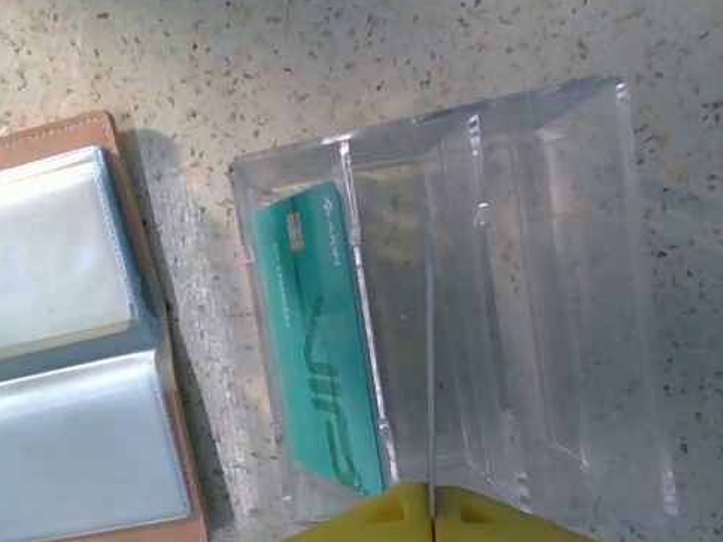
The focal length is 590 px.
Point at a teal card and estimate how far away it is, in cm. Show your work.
Pixel: (303, 252)
Edge pixels: (294, 196), (343, 483)
Apparent size = √((343 − 294)² + (483 − 196)²) = 291 px
Physical size ≈ 8.6 cm
Distance = focal length × physical size ÷ apparent size = 590 × 8.6 ÷ 291 = 17.4 cm
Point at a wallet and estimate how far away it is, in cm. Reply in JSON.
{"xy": [72, 471], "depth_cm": 20.7}
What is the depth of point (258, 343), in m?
0.21
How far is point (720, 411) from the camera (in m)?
0.19
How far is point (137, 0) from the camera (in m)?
0.20
